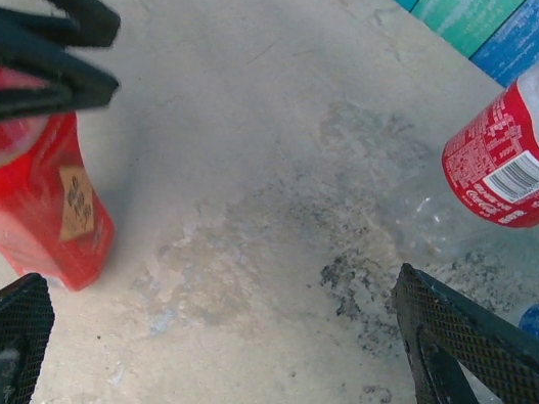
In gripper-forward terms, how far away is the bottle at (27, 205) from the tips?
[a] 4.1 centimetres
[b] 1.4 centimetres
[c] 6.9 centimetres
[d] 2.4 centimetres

[c] 6.9 centimetres

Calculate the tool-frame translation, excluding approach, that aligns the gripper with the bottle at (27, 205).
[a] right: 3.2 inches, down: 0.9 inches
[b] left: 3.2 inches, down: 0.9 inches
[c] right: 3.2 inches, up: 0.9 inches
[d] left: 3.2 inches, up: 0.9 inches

[b] left: 3.2 inches, down: 0.9 inches

